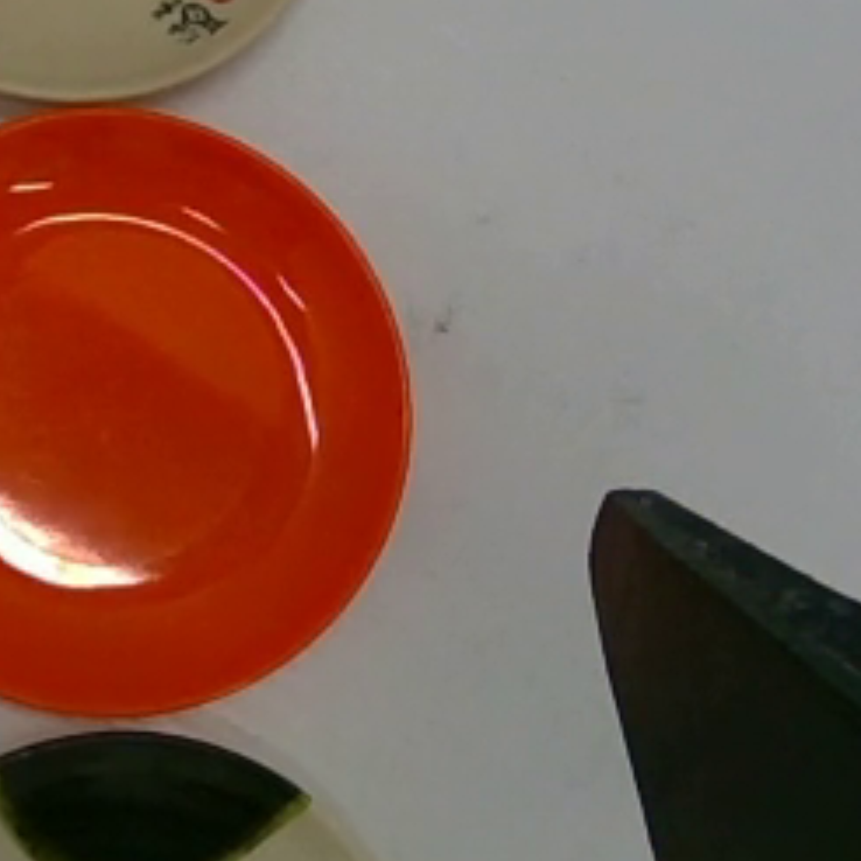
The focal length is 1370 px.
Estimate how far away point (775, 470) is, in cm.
39.5
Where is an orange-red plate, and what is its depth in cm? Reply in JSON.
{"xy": [106, 404], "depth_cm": 34.9}
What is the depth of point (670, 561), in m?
0.12
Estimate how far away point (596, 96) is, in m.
0.41
